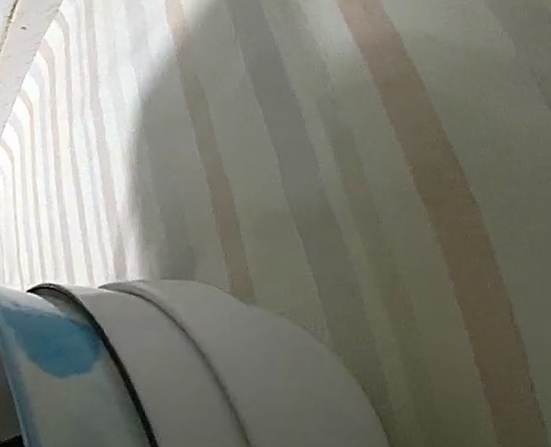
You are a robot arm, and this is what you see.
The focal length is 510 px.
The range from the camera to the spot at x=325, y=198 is 0.15 meters.
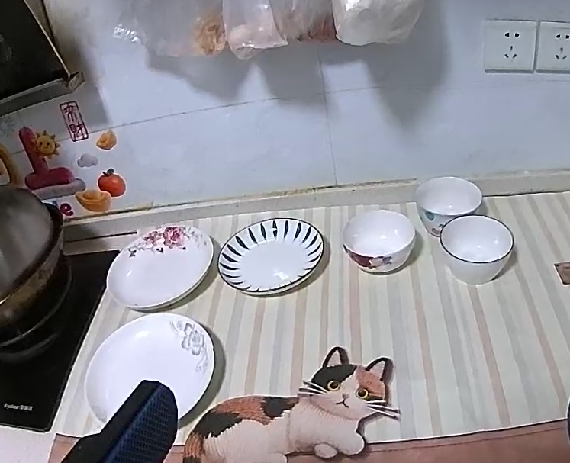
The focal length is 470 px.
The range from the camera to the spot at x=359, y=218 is 0.81 meters.
